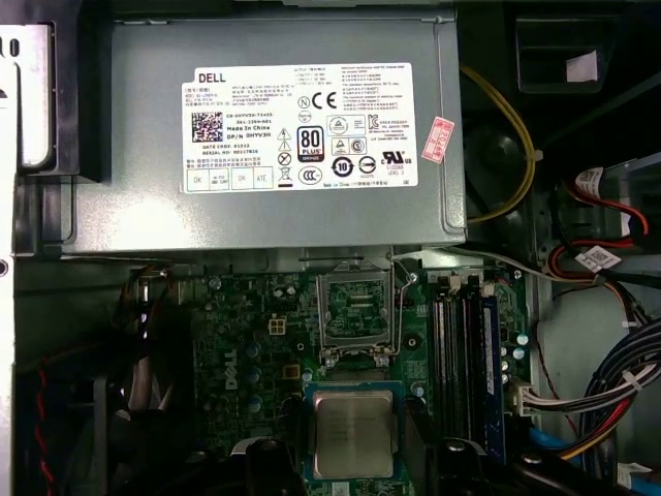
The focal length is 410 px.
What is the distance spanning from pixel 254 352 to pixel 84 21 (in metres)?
0.201

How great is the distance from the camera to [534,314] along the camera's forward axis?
0.951 ft

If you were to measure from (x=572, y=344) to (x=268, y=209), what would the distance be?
262mm

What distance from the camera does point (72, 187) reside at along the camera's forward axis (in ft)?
0.431

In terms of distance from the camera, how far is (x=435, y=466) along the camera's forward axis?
0.331ft

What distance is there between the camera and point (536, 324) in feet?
0.941

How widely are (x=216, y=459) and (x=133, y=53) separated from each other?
0.128 m

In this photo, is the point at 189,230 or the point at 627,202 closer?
the point at 189,230

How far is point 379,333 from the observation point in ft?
0.896

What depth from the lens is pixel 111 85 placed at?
0.439 ft

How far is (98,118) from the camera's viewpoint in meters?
0.132

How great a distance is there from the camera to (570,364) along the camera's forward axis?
0.952 ft

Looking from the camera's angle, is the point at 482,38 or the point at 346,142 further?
the point at 482,38

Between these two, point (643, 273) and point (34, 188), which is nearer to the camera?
point (34, 188)

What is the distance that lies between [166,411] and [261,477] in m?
0.125

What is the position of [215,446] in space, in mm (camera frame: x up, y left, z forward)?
(-128, 76, 268)

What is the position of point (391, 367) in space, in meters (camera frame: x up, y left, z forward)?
(-0.077, -0.041, 0.274)

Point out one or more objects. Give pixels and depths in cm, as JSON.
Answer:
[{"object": "motherboard", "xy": [257, 351], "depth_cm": 27.1}]
